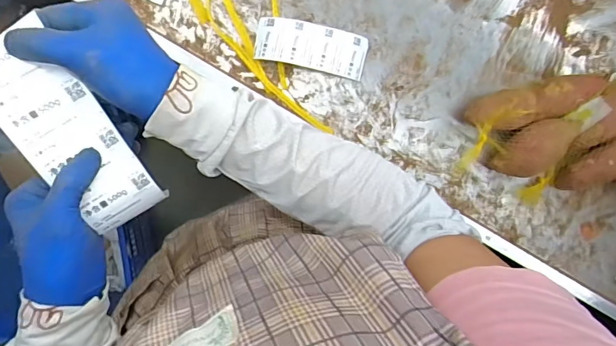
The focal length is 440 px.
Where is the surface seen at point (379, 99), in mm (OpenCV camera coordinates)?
(98, -102, 607)

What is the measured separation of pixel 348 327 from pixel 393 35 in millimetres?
456

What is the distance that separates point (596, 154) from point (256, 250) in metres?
0.448

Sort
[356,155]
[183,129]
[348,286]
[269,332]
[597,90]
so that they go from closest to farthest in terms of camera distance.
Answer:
1. [269,332]
2. [348,286]
3. [183,129]
4. [356,155]
5. [597,90]

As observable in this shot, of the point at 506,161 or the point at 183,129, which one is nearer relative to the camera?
the point at 183,129

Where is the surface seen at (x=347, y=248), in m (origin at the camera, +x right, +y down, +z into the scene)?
(0.026, 0.050, 0.297)

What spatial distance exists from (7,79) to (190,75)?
0.125 meters

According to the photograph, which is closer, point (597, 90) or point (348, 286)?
point (348, 286)

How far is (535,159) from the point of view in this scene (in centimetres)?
54.9

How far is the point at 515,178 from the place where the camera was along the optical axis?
59.6 cm

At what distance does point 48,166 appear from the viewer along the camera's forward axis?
0.320 meters

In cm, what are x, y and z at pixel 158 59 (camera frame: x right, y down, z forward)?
(-10.7, -8.1, 30.8)

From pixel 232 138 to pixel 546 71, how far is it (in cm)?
47.2

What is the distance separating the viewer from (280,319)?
26.0 centimetres

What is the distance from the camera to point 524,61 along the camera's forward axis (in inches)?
23.36

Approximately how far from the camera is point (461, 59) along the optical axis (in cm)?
59.7

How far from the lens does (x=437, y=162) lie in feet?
2.000

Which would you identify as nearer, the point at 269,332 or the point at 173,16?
the point at 269,332

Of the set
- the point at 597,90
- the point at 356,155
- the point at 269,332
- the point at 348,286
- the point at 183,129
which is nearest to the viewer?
the point at 269,332

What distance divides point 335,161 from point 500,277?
145 millimetres

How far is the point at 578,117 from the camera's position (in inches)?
21.74

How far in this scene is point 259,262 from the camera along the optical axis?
0.342 metres

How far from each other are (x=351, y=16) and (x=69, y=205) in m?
0.436
